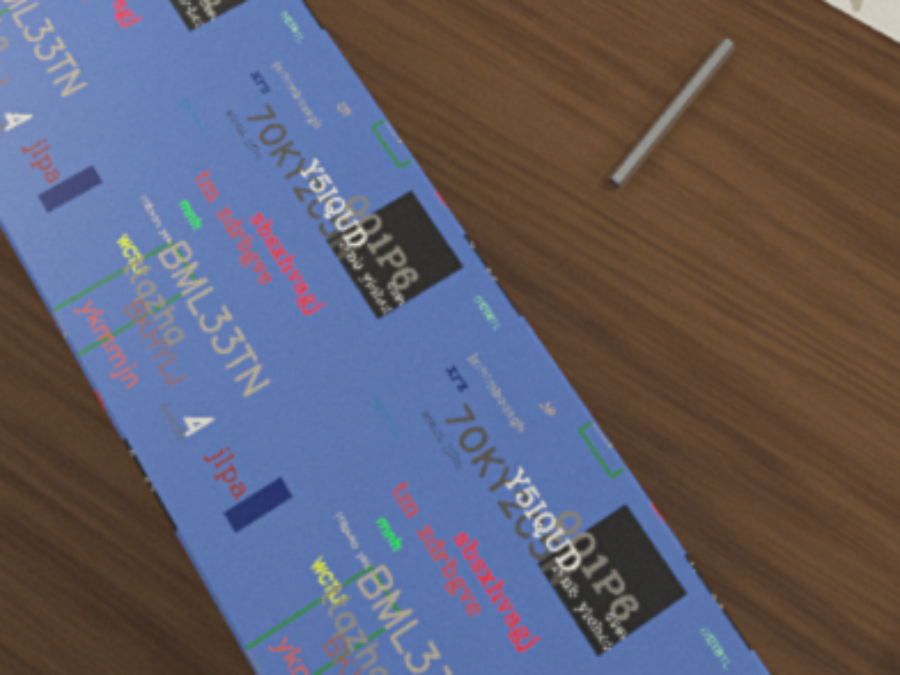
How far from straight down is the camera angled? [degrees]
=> 15
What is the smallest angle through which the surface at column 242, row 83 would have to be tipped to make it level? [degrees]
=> 0
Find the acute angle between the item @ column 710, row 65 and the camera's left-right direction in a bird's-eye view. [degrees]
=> 51
